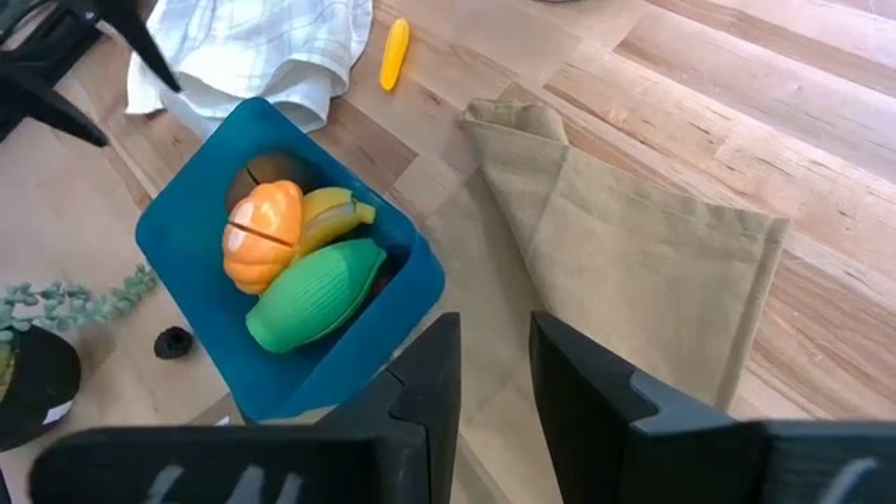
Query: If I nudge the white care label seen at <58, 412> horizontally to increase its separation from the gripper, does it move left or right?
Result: left
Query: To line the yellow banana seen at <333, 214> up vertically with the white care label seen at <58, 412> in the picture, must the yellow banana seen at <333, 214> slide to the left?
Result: yes
